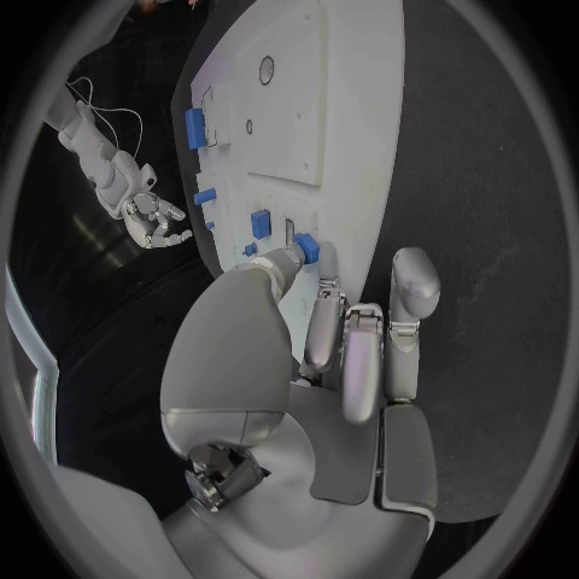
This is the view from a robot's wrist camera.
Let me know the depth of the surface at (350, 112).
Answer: 7.4cm
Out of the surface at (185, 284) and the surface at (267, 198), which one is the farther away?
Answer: The surface at (185, 284)
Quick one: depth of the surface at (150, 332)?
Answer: 75.5cm
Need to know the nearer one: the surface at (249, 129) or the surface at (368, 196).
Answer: The surface at (368, 196)
